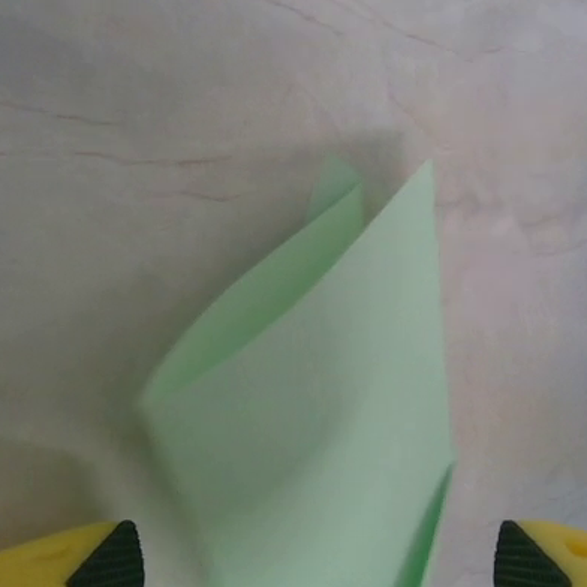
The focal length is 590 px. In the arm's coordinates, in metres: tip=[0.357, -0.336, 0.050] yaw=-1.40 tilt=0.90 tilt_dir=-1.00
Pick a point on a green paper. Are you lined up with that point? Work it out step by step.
Green paper: at (295, 409)
Where the gripper would land if lowered straight down: (201, 500)
Gap right in the image ~ 0.025 m
Gap up in the image ~ 0.013 m
Image right, in the arm's axes = (cos(yaw), sin(yaw)) = (cos(-1.40), sin(-1.40)) = (0.170, -0.985)
Image up, in the arm's axes = (-sin(yaw), cos(yaw)) = (0.985, 0.170)
Move = gap right * image right + gap up * image up = 0.025 * (0.170, -0.985) + 0.013 * (0.985, 0.170) = (0.017, -0.022) m
New position = tip + move = (0.357, -0.336) + (0.017, -0.022) = (0.374, -0.358) m
Distance to move = sqrt(0.017**2 + (-0.022)**2) = 0.028 m
Lined up (within 0.02 m)? 0.028 >= 0.02, so no
